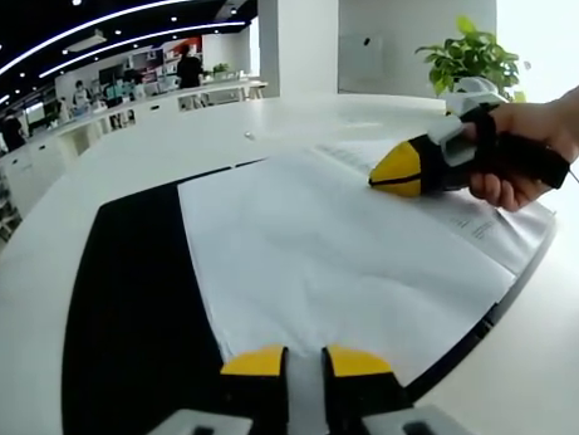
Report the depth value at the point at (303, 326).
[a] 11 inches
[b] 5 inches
[b] 5 inches
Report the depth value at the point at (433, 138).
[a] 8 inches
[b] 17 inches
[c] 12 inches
[a] 8 inches
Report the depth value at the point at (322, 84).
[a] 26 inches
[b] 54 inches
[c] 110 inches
[c] 110 inches
